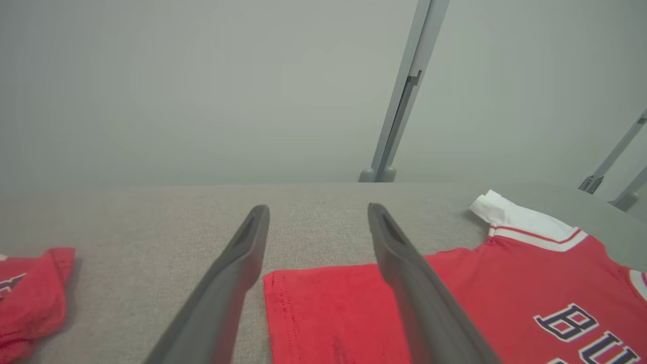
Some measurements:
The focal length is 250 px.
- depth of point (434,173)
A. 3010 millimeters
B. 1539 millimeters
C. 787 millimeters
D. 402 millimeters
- C
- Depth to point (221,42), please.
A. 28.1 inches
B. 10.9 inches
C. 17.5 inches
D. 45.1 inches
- C
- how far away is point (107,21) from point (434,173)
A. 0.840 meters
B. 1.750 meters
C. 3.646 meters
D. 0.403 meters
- A
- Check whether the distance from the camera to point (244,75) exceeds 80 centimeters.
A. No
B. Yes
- A
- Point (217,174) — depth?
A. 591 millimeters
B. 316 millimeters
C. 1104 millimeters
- A
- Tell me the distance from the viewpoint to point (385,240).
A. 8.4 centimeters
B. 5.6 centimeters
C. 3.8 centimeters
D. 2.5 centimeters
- A
